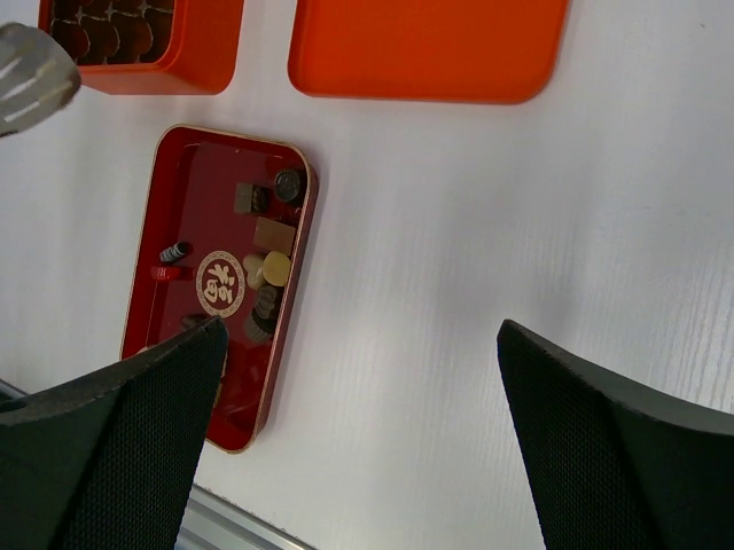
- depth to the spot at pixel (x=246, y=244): 14.0 inches
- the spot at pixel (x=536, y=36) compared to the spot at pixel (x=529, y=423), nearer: The spot at pixel (x=529, y=423)
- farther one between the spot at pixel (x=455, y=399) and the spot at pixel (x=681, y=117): The spot at pixel (x=455, y=399)
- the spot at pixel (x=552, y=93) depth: 9.9 inches
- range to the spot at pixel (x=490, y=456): 10.7 inches
